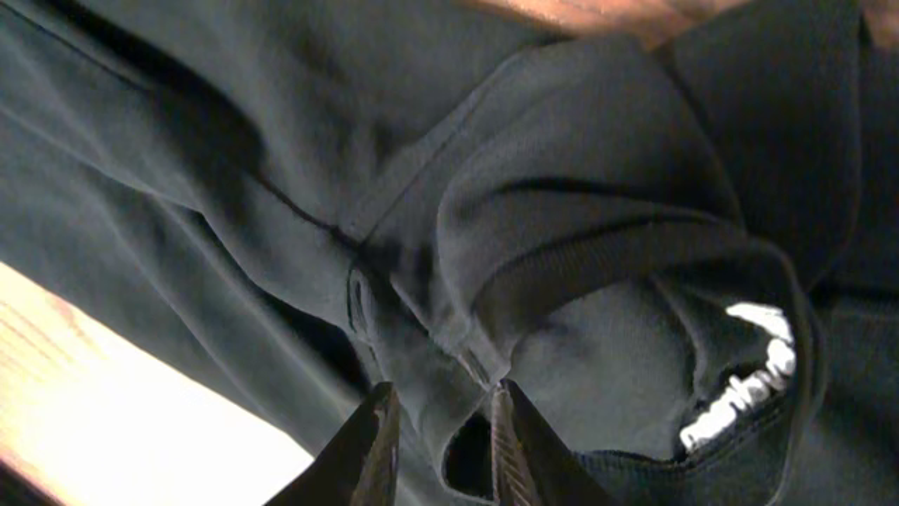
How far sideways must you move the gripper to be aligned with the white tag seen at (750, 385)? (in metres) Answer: 0.084 m right
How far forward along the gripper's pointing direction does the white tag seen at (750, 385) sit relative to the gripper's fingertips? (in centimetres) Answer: approximately 2.7 cm
